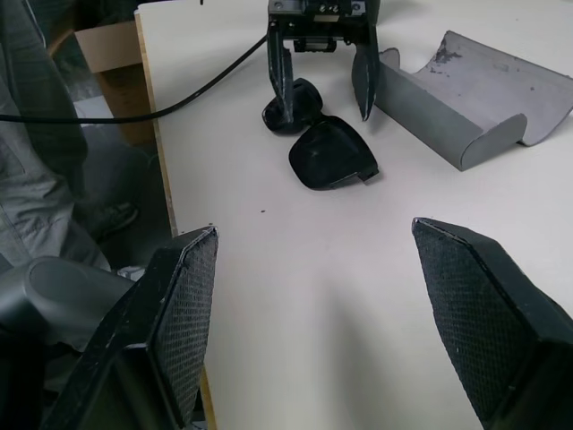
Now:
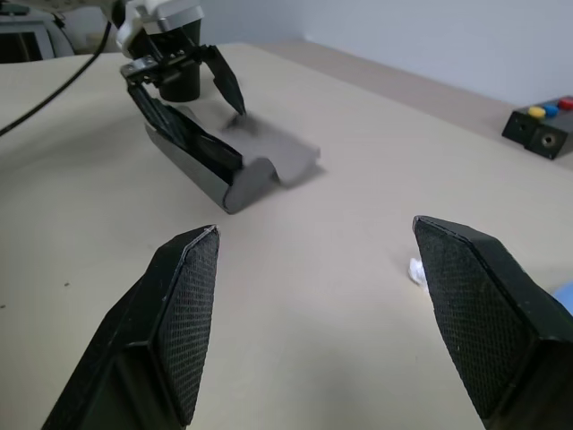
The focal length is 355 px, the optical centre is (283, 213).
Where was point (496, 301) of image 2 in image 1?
on the gripper
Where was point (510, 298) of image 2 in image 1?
on the gripper
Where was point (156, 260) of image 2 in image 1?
on the gripper
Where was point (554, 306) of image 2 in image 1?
on the gripper
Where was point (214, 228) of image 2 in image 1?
on the gripper
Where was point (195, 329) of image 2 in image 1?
on the gripper
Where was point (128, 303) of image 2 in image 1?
on the gripper
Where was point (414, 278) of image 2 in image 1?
out of view
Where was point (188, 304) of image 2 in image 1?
on the gripper
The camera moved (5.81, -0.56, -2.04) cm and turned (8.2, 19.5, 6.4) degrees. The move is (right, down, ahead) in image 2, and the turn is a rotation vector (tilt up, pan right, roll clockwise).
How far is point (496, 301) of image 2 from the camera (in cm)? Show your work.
Same point in image 1: it moves with the camera, so can't triangulate
Estimated depth ≈ 6.4 cm
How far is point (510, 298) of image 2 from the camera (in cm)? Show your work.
Same point in image 1: it moves with the camera, so can't triangulate
Estimated depth ≈ 6.1 cm
